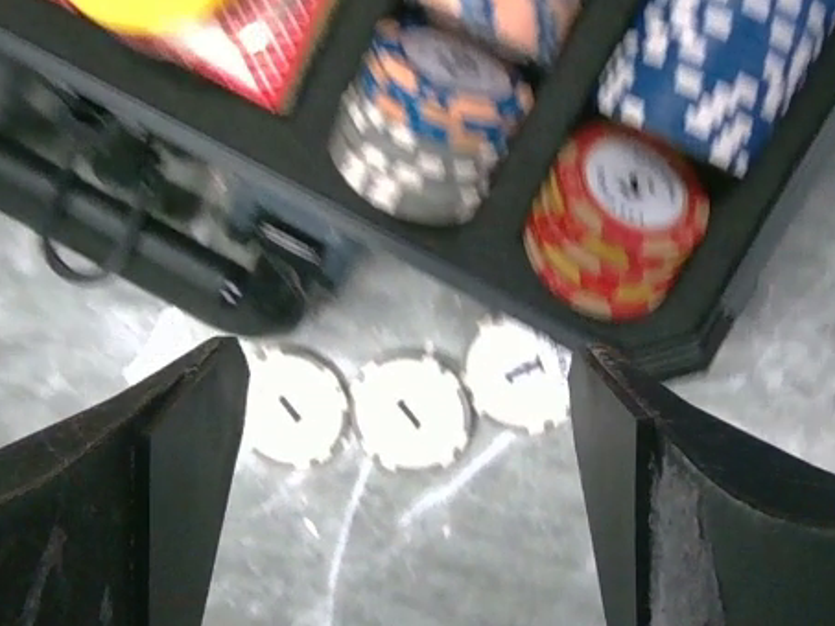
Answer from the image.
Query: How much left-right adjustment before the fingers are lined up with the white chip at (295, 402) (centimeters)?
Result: 4.1 to the left
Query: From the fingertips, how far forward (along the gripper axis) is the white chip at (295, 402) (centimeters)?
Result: 5.2
